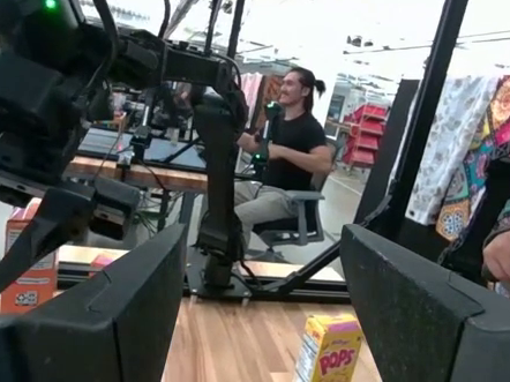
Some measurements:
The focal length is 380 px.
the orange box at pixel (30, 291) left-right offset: 19.0 centimeters to the left
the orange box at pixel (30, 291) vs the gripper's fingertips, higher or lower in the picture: lower
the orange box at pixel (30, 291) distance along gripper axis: 17.5 centimeters
